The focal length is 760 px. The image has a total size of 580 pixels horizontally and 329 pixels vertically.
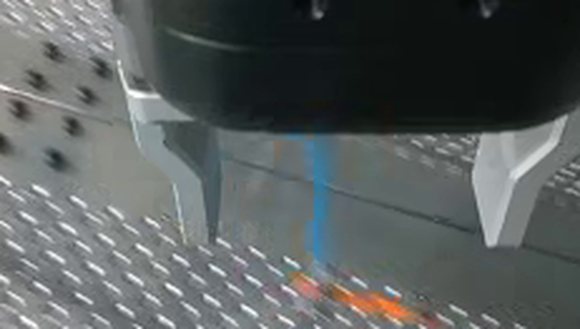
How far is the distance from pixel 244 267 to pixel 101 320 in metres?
0.084

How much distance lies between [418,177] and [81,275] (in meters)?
0.239

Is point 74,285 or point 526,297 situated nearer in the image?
point 74,285

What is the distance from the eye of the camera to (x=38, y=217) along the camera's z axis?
398 millimetres

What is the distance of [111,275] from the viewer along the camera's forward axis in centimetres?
38.6

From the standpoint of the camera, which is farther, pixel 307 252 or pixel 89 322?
pixel 307 252

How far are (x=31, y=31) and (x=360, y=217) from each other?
0.246 meters

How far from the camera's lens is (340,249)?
44.7cm

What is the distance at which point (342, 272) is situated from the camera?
17.12 inches

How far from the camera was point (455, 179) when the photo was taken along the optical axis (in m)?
0.527

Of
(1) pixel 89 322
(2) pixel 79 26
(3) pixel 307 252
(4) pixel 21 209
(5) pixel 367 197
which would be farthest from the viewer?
(2) pixel 79 26

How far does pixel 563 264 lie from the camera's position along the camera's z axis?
1.631 feet

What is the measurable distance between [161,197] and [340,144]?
14.0 cm

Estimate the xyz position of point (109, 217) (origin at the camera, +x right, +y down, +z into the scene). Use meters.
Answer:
(-0.098, 0.029, 0.412)

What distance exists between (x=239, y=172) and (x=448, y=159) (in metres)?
0.162

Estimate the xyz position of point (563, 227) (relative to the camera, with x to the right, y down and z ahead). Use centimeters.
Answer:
(18.9, 4.3, 52.6)

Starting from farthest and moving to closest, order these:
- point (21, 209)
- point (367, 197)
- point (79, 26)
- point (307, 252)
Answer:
point (79, 26) > point (367, 197) > point (307, 252) > point (21, 209)

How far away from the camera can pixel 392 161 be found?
0.521 m

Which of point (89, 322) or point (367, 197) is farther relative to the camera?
point (367, 197)

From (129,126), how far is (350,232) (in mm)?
149

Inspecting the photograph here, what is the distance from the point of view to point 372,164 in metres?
0.512

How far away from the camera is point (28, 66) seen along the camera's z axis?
47.6 cm

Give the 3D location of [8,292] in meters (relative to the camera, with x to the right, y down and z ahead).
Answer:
(-0.134, 0.061, 0.363)
